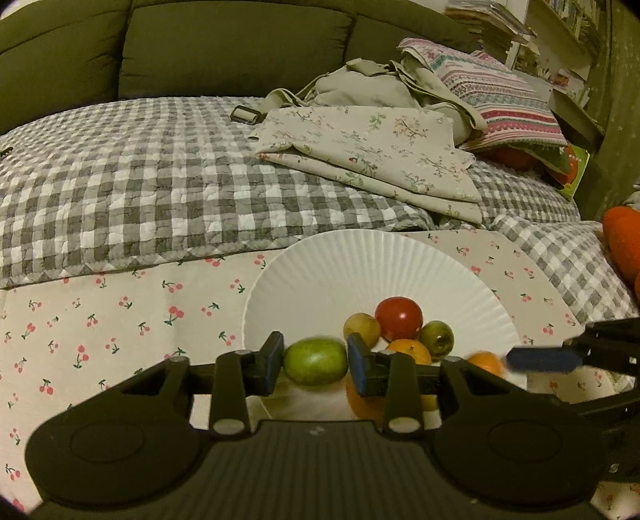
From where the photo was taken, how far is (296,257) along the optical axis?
0.748 ft

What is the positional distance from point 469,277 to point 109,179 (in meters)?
0.354

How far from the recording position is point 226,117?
44.9 cm

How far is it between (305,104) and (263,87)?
174 mm

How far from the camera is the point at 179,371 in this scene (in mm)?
84

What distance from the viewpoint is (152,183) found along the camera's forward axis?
0.246m

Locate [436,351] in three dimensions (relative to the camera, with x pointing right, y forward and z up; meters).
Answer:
(0.085, 0.194, -0.059)

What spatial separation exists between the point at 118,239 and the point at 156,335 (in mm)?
99

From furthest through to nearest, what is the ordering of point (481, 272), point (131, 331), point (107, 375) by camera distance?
point (481, 272) > point (131, 331) > point (107, 375)

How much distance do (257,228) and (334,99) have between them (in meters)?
0.356

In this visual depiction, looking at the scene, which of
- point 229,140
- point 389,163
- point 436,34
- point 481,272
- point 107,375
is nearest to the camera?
point 107,375

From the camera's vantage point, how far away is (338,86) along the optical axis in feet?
1.656

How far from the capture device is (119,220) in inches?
8.75

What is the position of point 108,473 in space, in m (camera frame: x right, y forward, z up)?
(-0.040, 0.036, -0.040)

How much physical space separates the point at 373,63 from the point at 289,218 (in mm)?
520

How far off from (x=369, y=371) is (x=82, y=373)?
19.7 centimetres

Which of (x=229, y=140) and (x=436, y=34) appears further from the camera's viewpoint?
(x=436, y=34)

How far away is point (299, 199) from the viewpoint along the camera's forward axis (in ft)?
0.946

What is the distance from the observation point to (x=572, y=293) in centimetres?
26.2

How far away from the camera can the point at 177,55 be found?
1.637 feet

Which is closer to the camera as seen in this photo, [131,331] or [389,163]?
[131,331]

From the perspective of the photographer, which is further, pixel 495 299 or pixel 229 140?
pixel 229 140

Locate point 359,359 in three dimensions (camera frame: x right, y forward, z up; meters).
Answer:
(0.017, 0.115, -0.036)
